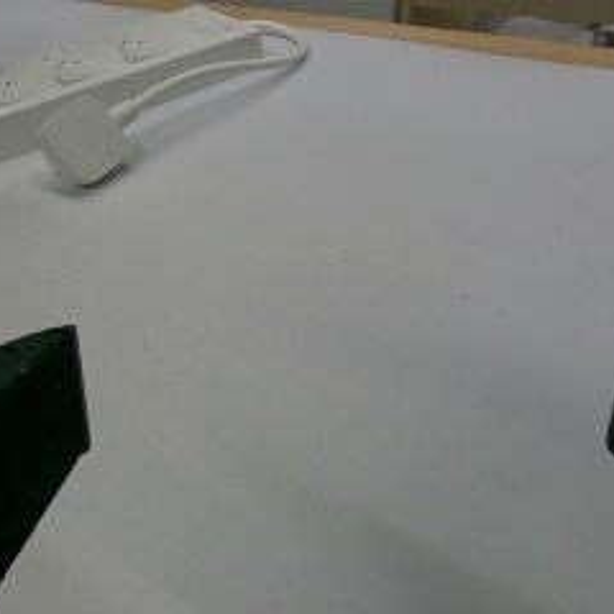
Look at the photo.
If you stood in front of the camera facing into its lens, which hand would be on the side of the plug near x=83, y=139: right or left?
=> right
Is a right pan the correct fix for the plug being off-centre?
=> no
